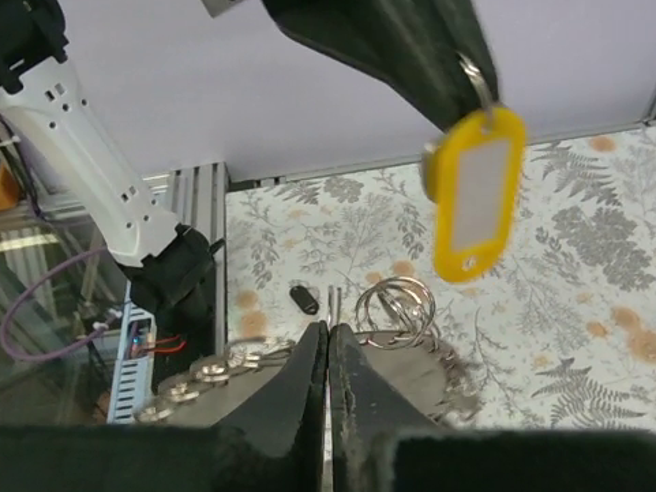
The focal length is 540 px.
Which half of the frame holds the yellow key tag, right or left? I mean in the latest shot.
right
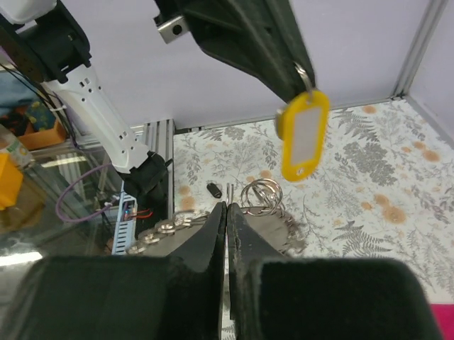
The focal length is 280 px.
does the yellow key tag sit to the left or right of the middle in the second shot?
right
